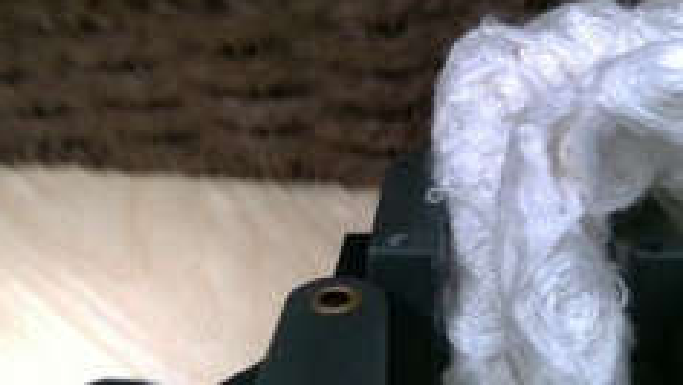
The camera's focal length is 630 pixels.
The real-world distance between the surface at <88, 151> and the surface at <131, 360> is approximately 4.9 cm.
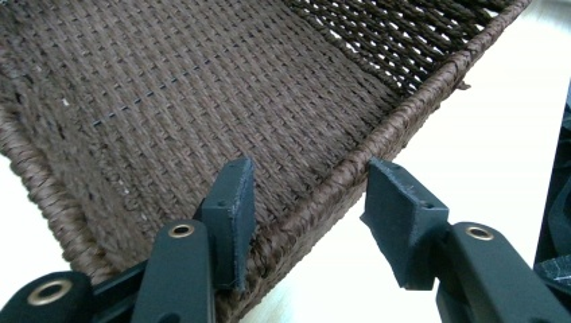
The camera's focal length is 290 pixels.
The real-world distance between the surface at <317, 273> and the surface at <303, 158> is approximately 8.8 cm.
